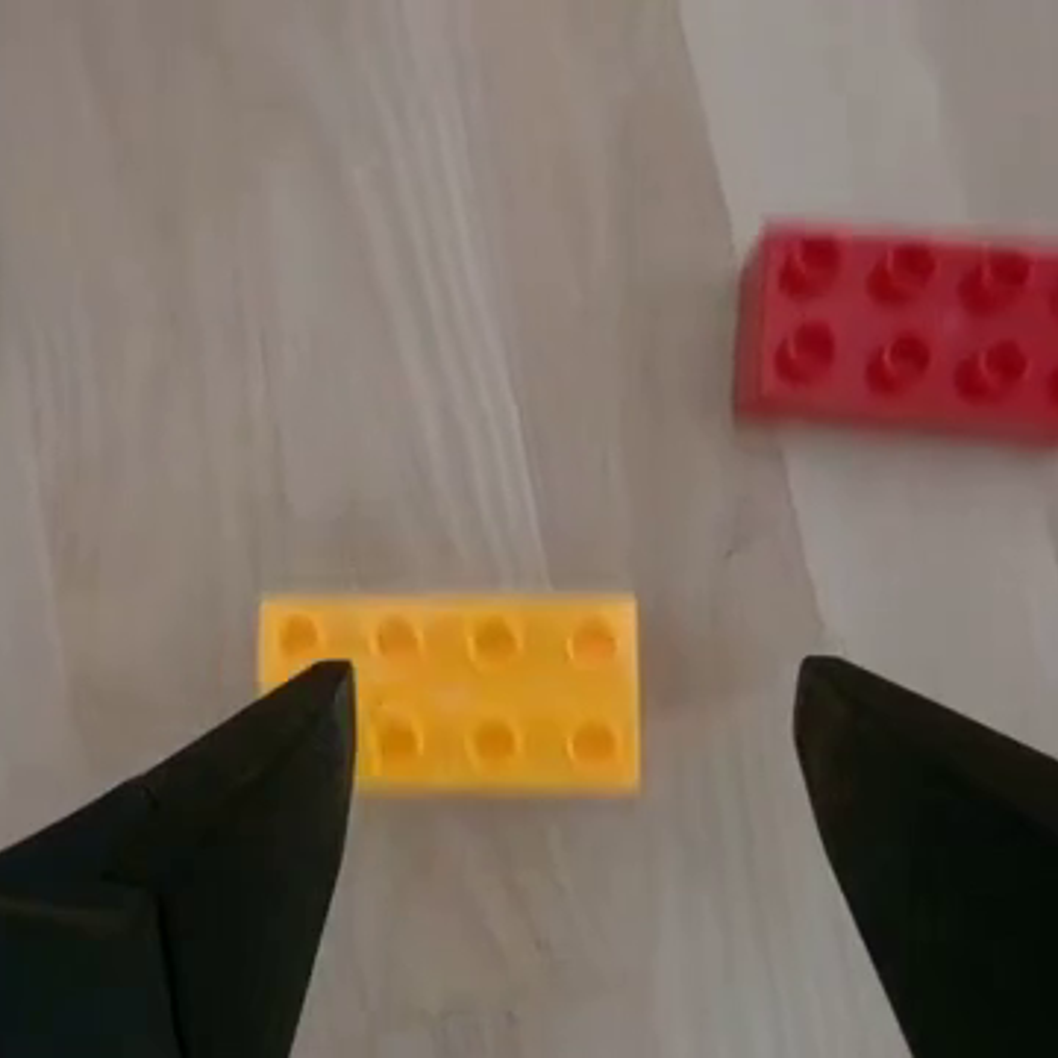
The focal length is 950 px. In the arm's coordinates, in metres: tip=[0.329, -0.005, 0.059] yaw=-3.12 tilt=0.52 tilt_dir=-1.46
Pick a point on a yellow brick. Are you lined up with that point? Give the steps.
Yellow brick: pixel (454, 697)
Spot straight below the gripper: (556, 694)
Error right in the picture ≈ -0.016 m
Error up in the picture ≈ -0.001 m
Picture right, in the arm's axes = (cos(yaw), sin(yaw)) = (cos(-3.12), sin(-3.12)) = (-1.000, -0.022)
Picture up, in the arm's axes = (-sin(yaw), cos(yaw)) = (0.022, -1.000)
Move = error right * picture right + error up * picture up = -0.016 * (-1.000, -0.022) + (-0.001) * (0.022, -1.000) = (0.016, 0.001) m
Target = tip + move = (0.329, -0.005) + (0.016, 0.001) = (0.345, -0.004) m
Length of the move = sqrt(0.016^2 + 0.001^2) = 0.016 m
Lined up (within 0.02 m)? 0.016 < 0.02, so yes
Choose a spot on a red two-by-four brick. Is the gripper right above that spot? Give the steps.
Red two-by-four brick: pixel (933, 333)
Spot straight below the gripper: (556, 694)
Error right in the picture ≈ 0.066 m
Error up in the picture ≈ 0.061 m
Picture right, in the arm's axes = (cos(yaw), sin(yaw)) = (cos(-3.12), sin(-3.12)) = (-1.000, -0.022)
Picture up, in the arm's axes = (-sin(yaw), cos(yaw)) = (0.022, -1.000)
Move = error right * picture right + error up * picture up = 0.066 * (-1.000, -0.022) + 0.061 * (0.022, -1.000) = (-0.065, -0.062) m
Target = tip + move = (0.329, -0.005) + (-0.065, -0.062) = (0.264, -0.067) m
Length of the move = sqrt((-0.065)^2 + (-0.062)^2) = 0.090 m
Lined up (within 0.02 m)? 0.090 >= 0.02, so no
